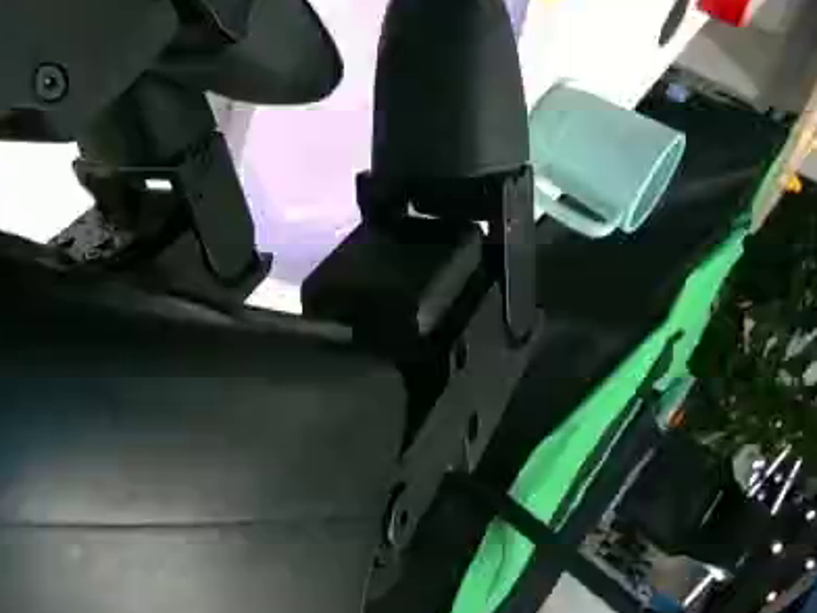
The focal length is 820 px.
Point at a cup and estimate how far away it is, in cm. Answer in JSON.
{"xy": [611, 157], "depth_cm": 56.5}
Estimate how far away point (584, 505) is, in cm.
130.4
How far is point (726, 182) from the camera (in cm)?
116.8
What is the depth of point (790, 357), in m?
4.231
